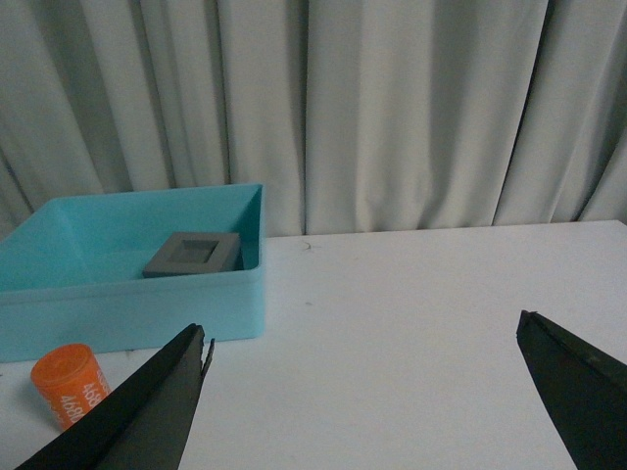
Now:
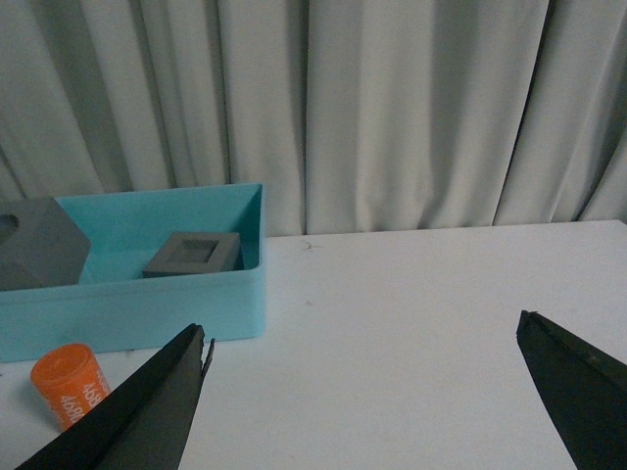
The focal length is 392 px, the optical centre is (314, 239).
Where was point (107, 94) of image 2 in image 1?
[107, 95]
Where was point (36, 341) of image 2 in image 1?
[36, 341]
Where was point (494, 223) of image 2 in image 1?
[493, 224]
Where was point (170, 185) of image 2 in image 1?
[170, 186]
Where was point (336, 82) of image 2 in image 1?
[336, 83]
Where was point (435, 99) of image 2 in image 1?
[434, 99]
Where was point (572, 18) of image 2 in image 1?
[571, 18]
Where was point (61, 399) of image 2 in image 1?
[61, 400]
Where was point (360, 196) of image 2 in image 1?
[359, 196]
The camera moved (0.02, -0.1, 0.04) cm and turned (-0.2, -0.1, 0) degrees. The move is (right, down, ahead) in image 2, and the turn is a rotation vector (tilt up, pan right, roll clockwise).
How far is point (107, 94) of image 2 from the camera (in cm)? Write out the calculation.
In image 1: (107, 95)
Lens distortion: small
Without the rotation = (107, 95) rotated by (0.2, 0.1, 0) degrees = (108, 94)
Disparity in x = 108 - 107 = 1 px, too small to triangulate
Depth by eye ~ 50.2 cm
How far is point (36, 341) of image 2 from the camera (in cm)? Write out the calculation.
In image 1: (36, 341)
Lens distortion: small
Without the rotation = (36, 341) rotated by (0.2, 0.1, 0) degrees = (37, 339)
Disparity in y = 339 - 341 = -2 px, too small to triangulate
Depth by eye ~ 42.1 cm
